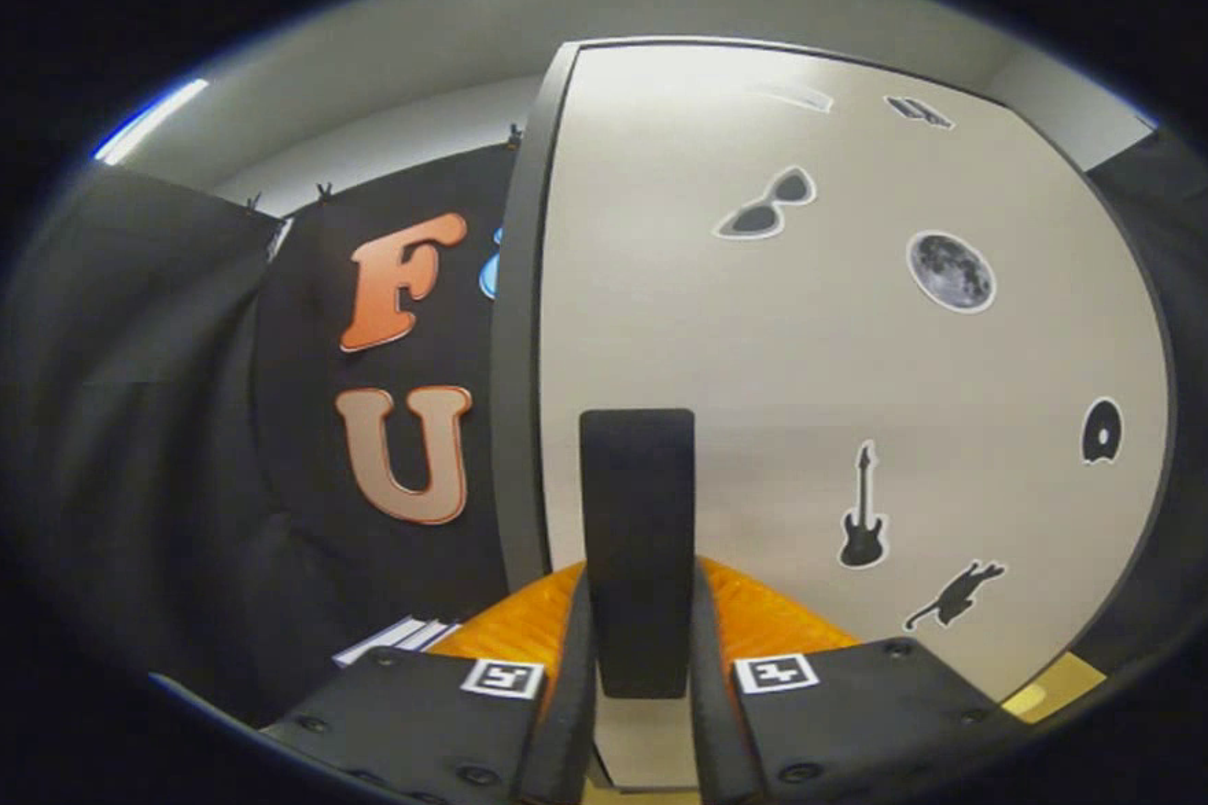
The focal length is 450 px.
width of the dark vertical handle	0.030 m
